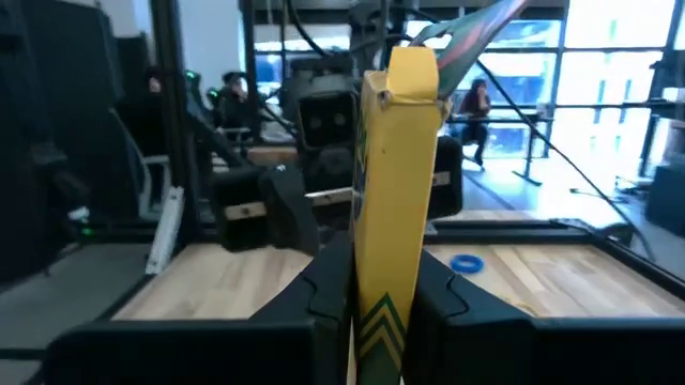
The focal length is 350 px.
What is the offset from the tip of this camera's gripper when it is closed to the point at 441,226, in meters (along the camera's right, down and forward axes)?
(0.180, 0.049, 0.551)

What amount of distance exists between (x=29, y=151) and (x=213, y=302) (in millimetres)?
450

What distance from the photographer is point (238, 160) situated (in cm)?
61.7

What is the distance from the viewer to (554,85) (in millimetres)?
3937

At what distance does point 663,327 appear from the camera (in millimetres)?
35

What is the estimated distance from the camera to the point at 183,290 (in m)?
0.49

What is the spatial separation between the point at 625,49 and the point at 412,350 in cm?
493.5

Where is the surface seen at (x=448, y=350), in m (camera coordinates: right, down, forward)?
(0.019, 0.028, 0.060)

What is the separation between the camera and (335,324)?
0.06m

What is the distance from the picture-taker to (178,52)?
1.808ft

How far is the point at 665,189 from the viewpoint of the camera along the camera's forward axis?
2.75 metres

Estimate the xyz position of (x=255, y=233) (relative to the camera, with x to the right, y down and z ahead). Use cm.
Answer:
(-6.2, 3.1, 25.3)

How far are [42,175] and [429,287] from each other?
0.77 meters

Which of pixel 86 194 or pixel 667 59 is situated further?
pixel 667 59

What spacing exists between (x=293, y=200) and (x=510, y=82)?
4.51 meters

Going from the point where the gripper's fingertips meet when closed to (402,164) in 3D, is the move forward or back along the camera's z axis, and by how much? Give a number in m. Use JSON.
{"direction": "back", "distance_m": 0.044}

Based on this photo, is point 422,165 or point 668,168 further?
point 668,168

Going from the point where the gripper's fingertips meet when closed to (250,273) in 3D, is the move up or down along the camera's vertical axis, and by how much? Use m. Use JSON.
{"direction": "down", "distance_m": 0.108}

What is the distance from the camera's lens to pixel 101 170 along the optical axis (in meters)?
2.61

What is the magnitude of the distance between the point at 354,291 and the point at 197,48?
3784 mm

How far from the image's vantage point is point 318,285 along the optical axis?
0.232 ft

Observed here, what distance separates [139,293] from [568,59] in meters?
4.67

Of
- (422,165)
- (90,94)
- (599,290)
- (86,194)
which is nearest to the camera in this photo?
(422,165)

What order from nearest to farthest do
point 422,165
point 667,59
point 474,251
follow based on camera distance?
point 422,165 → point 474,251 → point 667,59

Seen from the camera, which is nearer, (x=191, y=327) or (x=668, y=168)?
(x=191, y=327)

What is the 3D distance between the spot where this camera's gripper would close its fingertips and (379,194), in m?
0.05

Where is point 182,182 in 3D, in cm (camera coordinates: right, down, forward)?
(-27.6, -1.4, 61.0)
